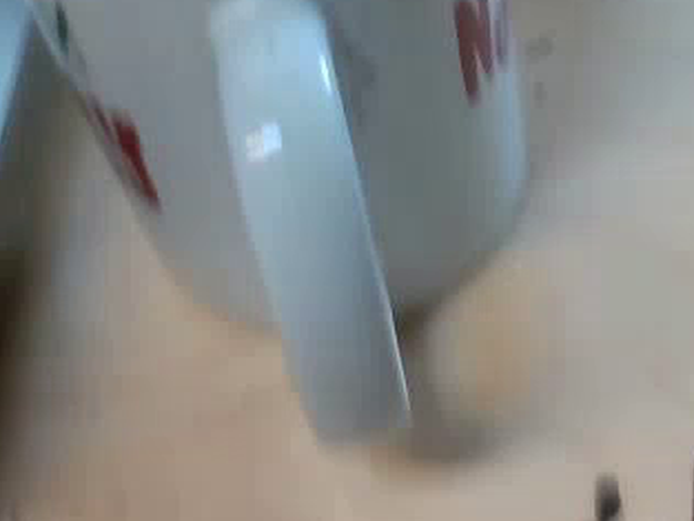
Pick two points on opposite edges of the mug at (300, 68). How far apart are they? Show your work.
True size ≈ 7.5 cm
Opposite edges: (83, 95), (510, 43)
Size in pixels = √((510 - 83)² + (95 - 43)²) = 430 px
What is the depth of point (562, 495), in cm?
22.8
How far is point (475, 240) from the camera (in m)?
0.256
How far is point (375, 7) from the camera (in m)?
0.205
